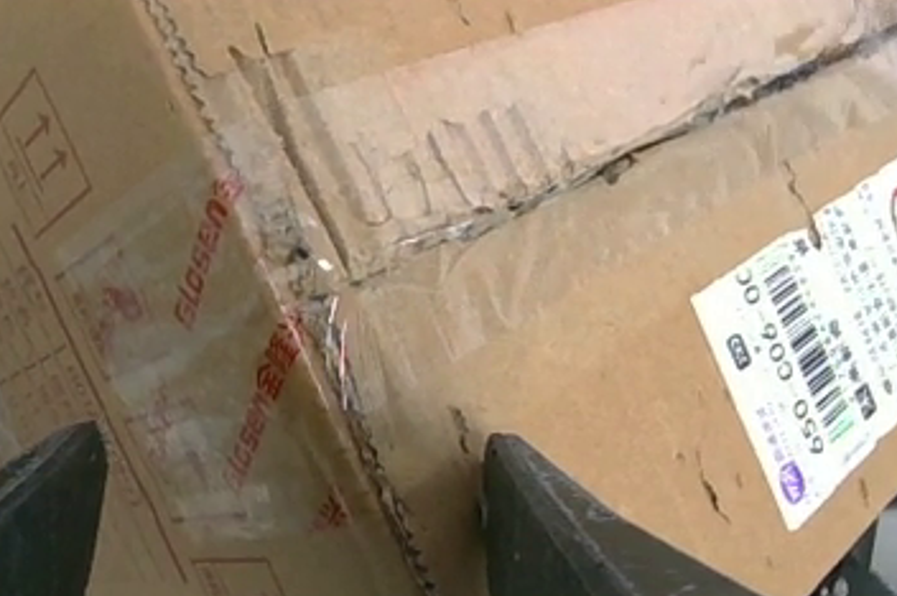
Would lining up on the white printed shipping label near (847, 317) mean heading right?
Yes.
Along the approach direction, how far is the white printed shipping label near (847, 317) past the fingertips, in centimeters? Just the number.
5.8
